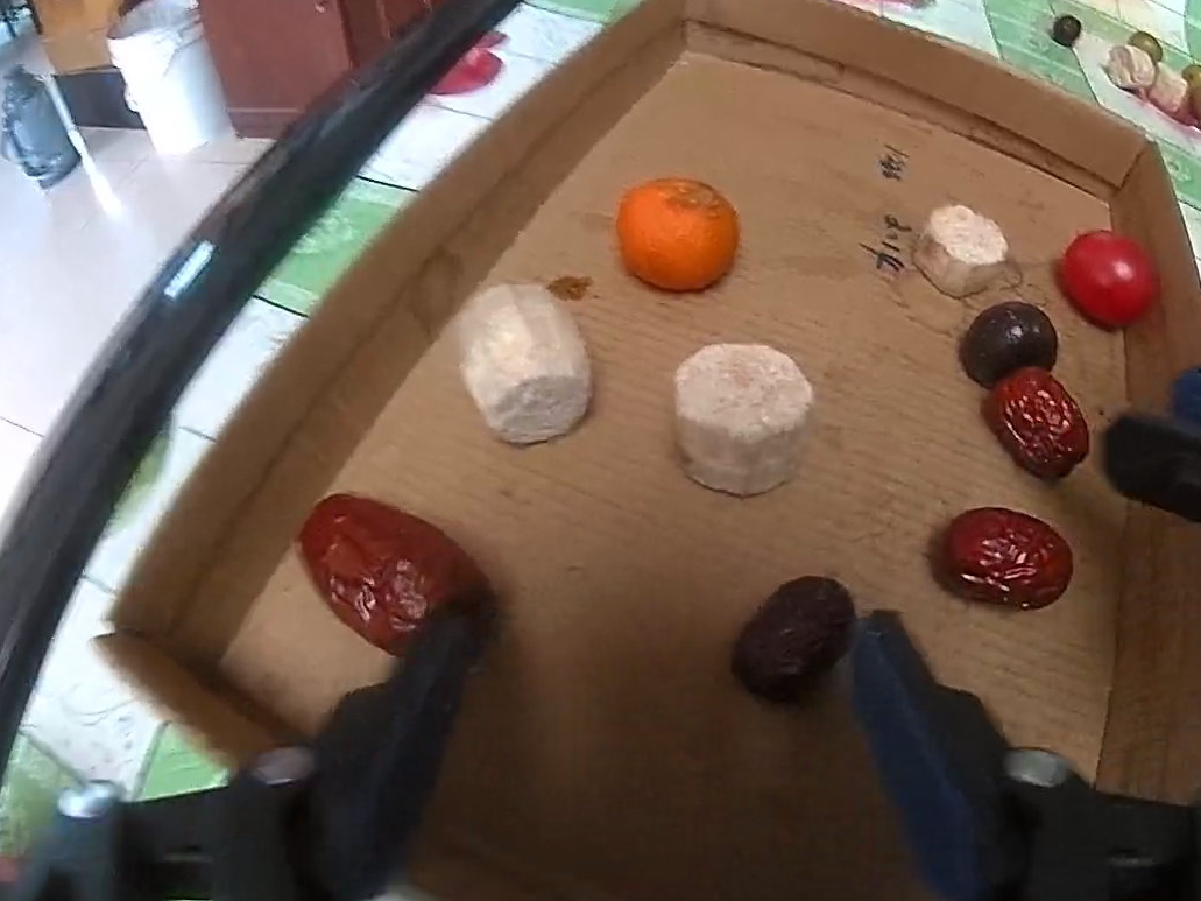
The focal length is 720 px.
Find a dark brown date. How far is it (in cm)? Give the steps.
Location: (793, 639)
Endpoints: (747, 690), (843, 586)
Apparent size = sqrt((843 - 747)^2 + (690 - 586)^2) = 142 px
True size ≈ 2.7 cm
Depth = focal length * true size / apparent size = 720 * 2.7 / 142 = 13.7 cm
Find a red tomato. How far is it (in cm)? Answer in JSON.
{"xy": [1104, 270], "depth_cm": 18.8}
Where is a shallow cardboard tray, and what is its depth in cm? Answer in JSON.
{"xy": [709, 844], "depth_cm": 12.0}
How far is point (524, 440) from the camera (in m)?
0.161
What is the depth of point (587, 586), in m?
0.147
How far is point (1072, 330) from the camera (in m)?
0.199
